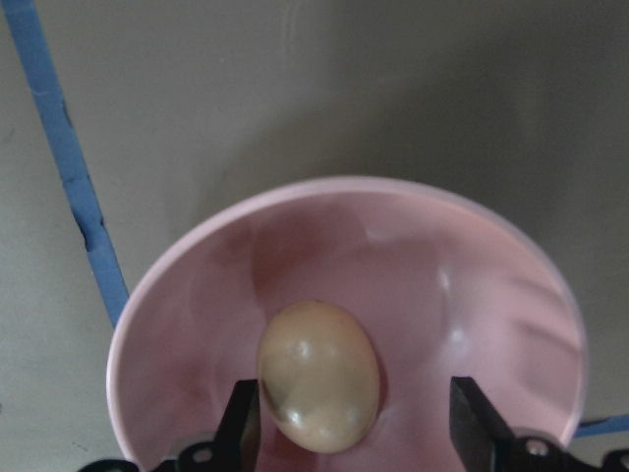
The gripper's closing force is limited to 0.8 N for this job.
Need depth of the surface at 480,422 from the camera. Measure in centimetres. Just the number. 12.4
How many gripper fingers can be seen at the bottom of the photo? Two
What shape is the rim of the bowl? Rounded, like an oval
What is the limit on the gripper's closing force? 0.8 N
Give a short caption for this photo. Gripper reaching into a bowl
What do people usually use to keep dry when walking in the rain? An umbrella or raincoat
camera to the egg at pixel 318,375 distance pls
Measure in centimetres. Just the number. 14.9
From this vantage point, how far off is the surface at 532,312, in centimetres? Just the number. 13.5
